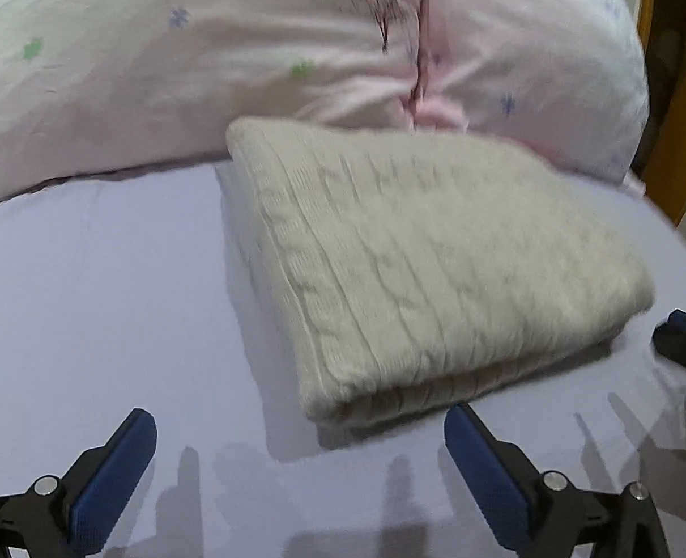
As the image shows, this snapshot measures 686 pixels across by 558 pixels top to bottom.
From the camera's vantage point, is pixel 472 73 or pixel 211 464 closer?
pixel 211 464

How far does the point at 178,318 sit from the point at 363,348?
0.317ft

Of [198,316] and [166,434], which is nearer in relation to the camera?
[166,434]

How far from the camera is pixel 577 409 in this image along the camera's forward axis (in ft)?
0.486

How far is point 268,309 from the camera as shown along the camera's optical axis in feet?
0.553

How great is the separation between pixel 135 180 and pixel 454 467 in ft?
0.987

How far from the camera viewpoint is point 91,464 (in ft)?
0.204

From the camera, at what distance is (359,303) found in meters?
0.123

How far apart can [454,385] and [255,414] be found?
0.269 ft

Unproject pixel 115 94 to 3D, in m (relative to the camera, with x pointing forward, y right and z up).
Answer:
(0.226, -0.185, 0.167)

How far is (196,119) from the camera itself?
265mm

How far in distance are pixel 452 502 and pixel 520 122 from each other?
43.3 centimetres

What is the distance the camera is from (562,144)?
0.408 m

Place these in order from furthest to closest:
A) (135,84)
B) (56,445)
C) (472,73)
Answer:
(472,73), (135,84), (56,445)

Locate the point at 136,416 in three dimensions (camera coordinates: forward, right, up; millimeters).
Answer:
(87, -62, -41)

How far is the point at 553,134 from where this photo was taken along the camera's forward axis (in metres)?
0.395

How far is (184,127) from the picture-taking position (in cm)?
26.6

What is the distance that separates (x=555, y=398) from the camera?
15.2 cm

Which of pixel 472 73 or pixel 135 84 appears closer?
pixel 135 84

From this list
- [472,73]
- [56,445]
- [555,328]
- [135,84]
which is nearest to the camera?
[56,445]

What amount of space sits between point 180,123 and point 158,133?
0.021 metres

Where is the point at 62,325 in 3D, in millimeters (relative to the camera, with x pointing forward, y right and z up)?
(140, -145, -20)

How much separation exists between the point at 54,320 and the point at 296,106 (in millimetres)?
254
